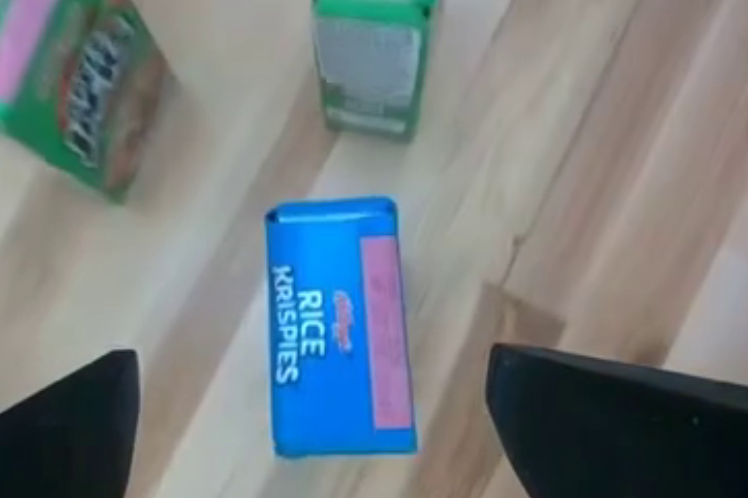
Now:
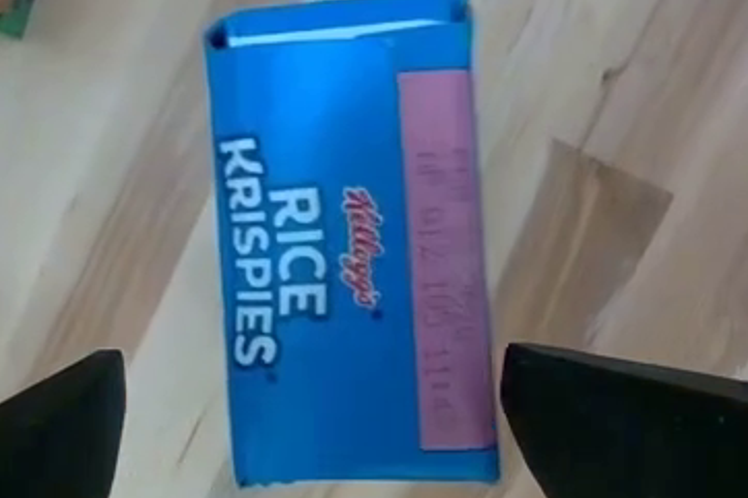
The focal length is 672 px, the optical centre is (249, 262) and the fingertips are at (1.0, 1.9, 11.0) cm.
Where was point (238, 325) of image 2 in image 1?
[278, 361]
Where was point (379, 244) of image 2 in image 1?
[351, 319]
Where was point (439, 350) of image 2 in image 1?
[383, 374]
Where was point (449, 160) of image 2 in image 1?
[386, 279]
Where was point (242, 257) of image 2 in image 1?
[282, 325]
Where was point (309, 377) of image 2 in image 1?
[315, 389]
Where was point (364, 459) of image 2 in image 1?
[344, 435]
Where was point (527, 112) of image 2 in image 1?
[464, 260]
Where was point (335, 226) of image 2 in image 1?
[330, 310]
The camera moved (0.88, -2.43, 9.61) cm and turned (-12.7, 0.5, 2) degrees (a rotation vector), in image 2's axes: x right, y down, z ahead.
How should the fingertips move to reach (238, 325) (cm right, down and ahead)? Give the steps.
Same point in image 1: (278, 361)
Lens distortion: small
Without the rotation = (278, 361) rotated by (12.7, -0.5, -2) degrees = (273, 210)
Disparity in y = 210 - 325 = -115 px
Pixels from centre = 210 - 262 = -52 px
Depth = (focal length · move down - pixels from centre · move ahead) / disparity = (672 · (-2.43) - (-52) · 9.61) / (-115) = (-1632.96 - (-499.72)) / (-115) = -1133.24 / (-115) = 9.9 cm
Right of the camera = (x - centre x) · depth / focal length = (238 - 249) · 9.9 / 672 = -0.2 cm
Down from the camera = (y - centre y) · depth / focal length = (325 - 262) · 9.9 / 672 = 0.9 cm
Offset = (right, down, depth) - fingertips = (-0.2, 0.9, 9.9) - (1.0, 1.9, 11.0) = (-1.2, -1.0, -1.1) cm
Between the fingers? maybe
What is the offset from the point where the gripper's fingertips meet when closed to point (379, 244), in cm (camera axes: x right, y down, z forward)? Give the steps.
Same point in image 1: (351, 319)
Lens distortion: small
Without the rotation = (351, 319) rotated by (12.7, -0.5, -2) degrees = (345, 166)
Disparity in y = 166 - 244 = -78 px
Pixels from centre = 166 - 262 = -96 px
Depth = (focal length · move down - pixels from centre · move ahead) / disparity = (672 · (-2.43) - (-96) · 9.61) / (-78) = (-1632.96 - (-922.56)) / (-78) = -710.4 / (-78) = 9.1 cm
Right of the camera = (x - centre x) · depth / focal length = (379 - 249) · 9.1 / 672 = 1.8 cm
Down from the camera = (y - centre y) · depth / focal length = (244 - 262) · 9.1 / 672 = -0.2 cm
Offset = (right, down, depth) - fingertips = (1.8, -0.2, 9.1) - (1.0, 1.9, 11.0) = (0.8, -2.1, -1.9) cm
Between the fingers? no
